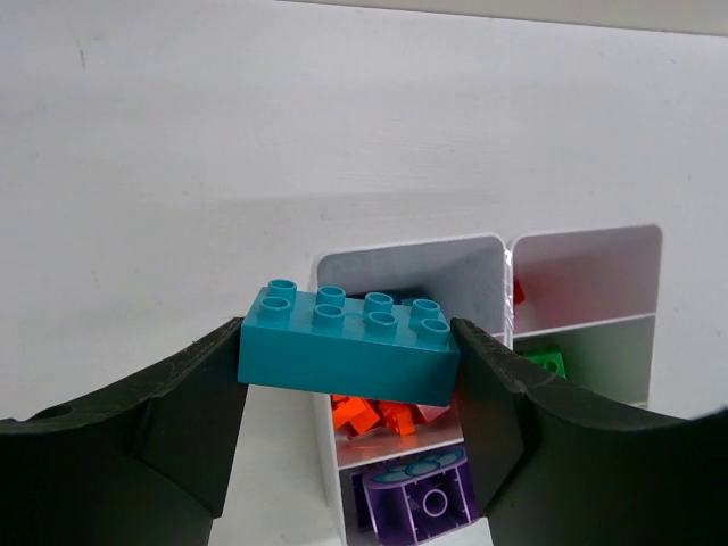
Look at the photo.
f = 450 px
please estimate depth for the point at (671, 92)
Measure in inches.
17.8 in
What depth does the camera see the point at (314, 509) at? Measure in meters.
0.292 m
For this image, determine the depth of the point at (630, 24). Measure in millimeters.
454 mm
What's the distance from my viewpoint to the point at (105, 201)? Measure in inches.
12.2 in
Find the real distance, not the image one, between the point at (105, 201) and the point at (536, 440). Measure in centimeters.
32.8 cm
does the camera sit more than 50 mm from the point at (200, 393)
Yes
